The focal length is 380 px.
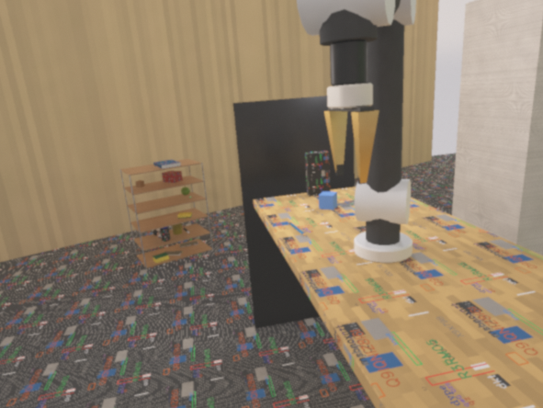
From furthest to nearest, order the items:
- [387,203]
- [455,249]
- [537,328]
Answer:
1. [455,249]
2. [387,203]
3. [537,328]

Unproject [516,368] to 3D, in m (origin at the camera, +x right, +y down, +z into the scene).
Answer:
(0.358, 0.239, 0.556)

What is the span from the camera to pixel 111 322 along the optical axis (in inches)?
87.73

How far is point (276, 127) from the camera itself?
180.3 centimetres

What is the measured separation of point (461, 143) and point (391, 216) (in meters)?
1.58

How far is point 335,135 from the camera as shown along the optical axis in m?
0.64

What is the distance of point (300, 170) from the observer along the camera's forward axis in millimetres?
1883

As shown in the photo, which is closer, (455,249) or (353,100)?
(353,100)

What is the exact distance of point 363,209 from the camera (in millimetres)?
913

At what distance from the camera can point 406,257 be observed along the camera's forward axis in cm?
91.9

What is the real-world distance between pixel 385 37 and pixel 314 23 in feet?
1.00

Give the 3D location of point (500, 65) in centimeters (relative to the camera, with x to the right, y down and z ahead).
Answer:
(111.5, -67.3, 186.2)

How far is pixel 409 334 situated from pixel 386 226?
0.32 meters

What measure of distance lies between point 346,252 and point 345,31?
0.60 m

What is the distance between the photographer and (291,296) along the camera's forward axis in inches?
80.95

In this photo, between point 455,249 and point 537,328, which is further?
point 455,249

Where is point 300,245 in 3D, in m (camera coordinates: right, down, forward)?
(0.082, 0.116, 1.056)

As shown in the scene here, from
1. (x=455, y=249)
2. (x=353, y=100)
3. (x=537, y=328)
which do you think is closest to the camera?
(x=353, y=100)

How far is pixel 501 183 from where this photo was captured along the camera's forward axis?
1.95m

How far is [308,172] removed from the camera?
1.51 m

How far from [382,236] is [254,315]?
1.28 metres

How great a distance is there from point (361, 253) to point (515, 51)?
147.6cm

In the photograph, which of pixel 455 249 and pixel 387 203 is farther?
pixel 455 249
